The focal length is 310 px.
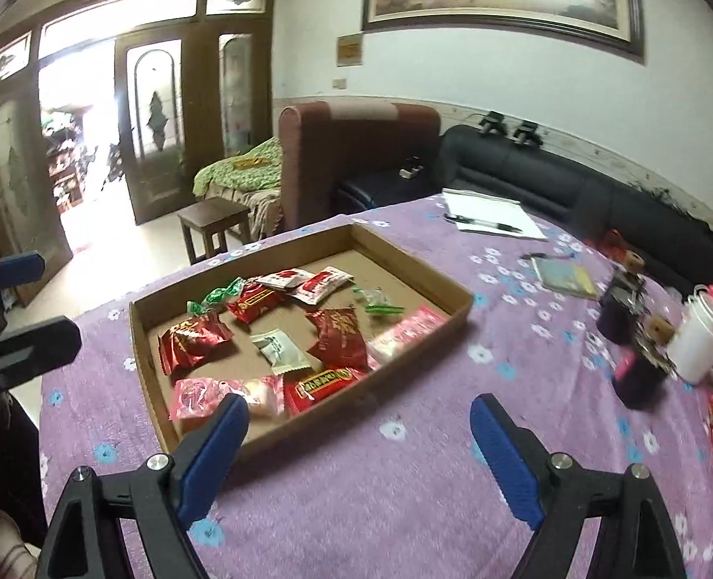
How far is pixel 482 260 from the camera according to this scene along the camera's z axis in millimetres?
429

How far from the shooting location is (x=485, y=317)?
322mm

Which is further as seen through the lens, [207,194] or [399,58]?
[207,194]

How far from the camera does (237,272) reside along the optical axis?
13.21 inches

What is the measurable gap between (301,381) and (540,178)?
142.0 cm

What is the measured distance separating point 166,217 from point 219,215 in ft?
5.82

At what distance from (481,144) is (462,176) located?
0.666 ft

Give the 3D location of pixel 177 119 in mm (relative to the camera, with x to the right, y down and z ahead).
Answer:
(-1695, -1653, 2262)

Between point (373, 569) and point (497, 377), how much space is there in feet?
0.64

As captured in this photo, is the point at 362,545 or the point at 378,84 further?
the point at 378,84

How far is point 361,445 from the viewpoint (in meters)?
0.20

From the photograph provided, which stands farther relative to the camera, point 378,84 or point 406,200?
point 378,84

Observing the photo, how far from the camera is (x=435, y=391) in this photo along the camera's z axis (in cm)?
24.4

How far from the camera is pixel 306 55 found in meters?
2.29

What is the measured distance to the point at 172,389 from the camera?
224 mm

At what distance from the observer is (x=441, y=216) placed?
0.56 metres

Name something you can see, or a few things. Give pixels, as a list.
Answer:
- white cup [701, 336]

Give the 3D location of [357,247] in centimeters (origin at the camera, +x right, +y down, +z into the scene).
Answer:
(0.2, -5.7, 41.8)
